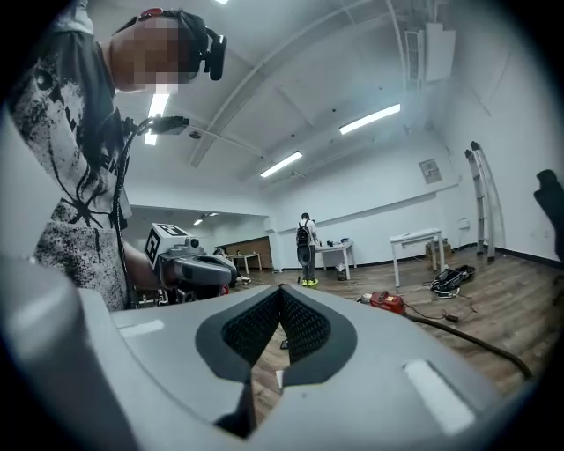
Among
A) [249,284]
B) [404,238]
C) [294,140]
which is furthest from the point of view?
[249,284]

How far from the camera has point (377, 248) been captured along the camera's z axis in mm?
2883

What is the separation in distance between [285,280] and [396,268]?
8.130ft

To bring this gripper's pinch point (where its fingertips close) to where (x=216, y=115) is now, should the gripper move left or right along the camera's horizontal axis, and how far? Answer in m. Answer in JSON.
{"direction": "left", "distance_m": 1.135}

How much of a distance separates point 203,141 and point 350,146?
3399 mm

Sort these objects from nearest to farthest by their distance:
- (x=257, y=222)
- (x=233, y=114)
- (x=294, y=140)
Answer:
(x=233, y=114)
(x=294, y=140)
(x=257, y=222)

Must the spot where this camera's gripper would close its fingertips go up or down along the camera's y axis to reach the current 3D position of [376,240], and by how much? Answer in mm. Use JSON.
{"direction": "down", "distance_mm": 385}

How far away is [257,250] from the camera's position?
554.0 centimetres

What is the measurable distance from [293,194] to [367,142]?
2584mm

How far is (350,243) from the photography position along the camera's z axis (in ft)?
9.940

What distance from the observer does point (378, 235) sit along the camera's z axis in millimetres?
2874

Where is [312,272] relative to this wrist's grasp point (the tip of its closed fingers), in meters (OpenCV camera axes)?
(0.665, 1.030, 2.642)

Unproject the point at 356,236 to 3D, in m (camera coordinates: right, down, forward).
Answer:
(1.931, 0.369, 3.209)

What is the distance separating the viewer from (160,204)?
2359 millimetres

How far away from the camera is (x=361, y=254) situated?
3115mm

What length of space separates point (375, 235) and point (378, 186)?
1211 mm

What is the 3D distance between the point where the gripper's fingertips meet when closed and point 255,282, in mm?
3877

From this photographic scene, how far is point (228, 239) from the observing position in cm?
587.7

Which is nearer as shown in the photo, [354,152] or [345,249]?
[345,249]

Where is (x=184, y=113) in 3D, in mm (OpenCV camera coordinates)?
(-1753, -1973, 1704)

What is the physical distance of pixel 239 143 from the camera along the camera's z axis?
2635 millimetres

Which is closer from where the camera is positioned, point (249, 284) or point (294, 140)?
point (294, 140)

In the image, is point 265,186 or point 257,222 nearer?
point 265,186

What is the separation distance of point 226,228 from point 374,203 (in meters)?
5.732

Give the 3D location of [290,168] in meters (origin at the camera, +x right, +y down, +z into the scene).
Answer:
(0.254, -1.584, 3.809)

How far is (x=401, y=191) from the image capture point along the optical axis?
2.470 metres

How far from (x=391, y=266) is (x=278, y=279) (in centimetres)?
283.3
